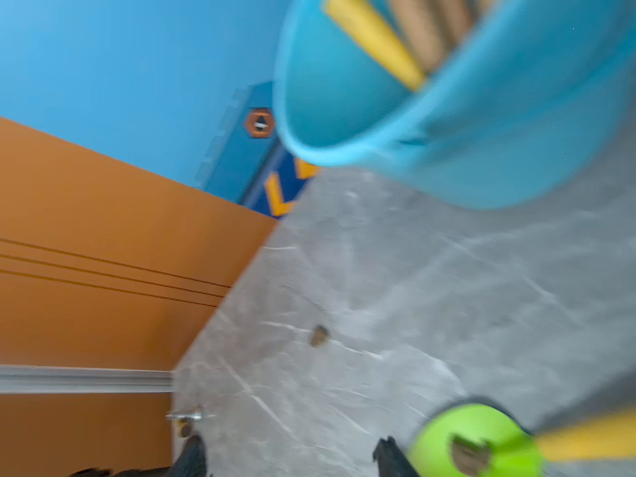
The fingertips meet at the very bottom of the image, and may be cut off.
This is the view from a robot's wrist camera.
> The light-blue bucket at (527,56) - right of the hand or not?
Yep
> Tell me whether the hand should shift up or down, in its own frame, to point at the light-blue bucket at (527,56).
up
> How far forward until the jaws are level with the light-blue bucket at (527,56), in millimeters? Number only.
106
